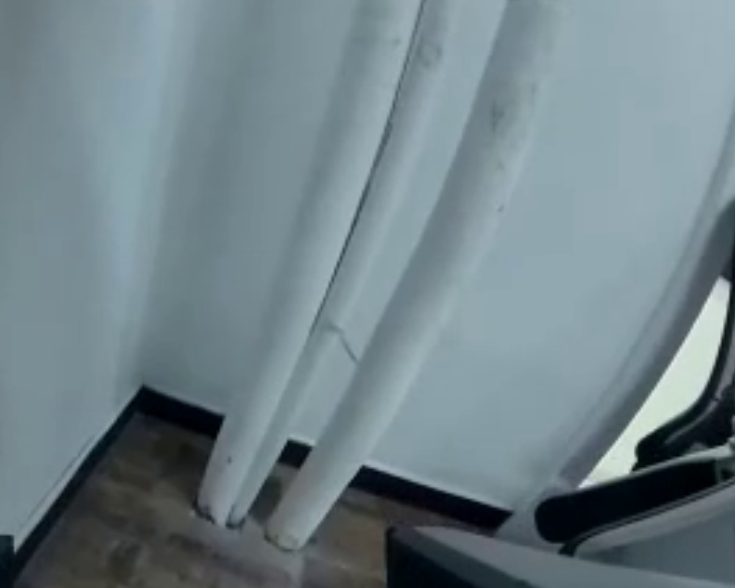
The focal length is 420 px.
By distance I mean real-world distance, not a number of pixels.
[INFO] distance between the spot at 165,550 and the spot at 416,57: 87.3 cm
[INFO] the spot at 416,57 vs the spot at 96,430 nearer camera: The spot at 416,57
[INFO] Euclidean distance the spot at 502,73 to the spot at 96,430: 87.5 cm
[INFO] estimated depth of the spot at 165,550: 62.0 cm
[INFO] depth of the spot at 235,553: 69.3 cm
